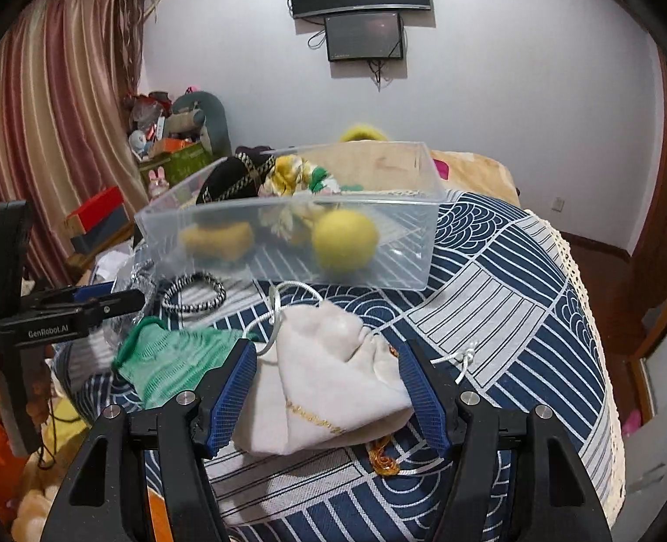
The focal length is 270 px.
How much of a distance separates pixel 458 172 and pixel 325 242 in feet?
2.127

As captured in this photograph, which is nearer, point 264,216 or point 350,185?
point 264,216

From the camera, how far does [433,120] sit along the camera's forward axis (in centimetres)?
123.7

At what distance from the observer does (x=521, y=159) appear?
1178mm

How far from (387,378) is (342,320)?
35 mm

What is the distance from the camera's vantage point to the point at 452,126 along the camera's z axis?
48.14 inches

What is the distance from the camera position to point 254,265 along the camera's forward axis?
207 mm

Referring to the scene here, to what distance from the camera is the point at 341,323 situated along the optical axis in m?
0.122

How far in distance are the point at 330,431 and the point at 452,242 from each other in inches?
7.24

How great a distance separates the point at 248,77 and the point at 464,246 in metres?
1.736

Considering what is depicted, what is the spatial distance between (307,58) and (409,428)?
1673mm

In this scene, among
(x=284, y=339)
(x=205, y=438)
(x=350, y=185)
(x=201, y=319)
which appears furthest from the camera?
(x=350, y=185)

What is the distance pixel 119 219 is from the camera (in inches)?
35.05

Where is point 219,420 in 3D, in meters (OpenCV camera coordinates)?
(-0.034, 0.045, 0.067)

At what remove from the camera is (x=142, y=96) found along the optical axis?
1272 mm

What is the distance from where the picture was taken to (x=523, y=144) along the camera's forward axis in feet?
3.683

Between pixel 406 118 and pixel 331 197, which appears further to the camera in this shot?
pixel 406 118

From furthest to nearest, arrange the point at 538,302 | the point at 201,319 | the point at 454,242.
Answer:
the point at 454,242, the point at 201,319, the point at 538,302

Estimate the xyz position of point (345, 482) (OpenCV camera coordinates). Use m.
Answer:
(0.006, 0.093, 0.092)

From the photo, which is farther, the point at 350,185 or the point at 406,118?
the point at 406,118

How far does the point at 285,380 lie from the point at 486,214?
225mm

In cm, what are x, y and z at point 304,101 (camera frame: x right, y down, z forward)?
(-16.1, -99.4, 135.4)

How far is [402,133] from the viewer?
1341mm
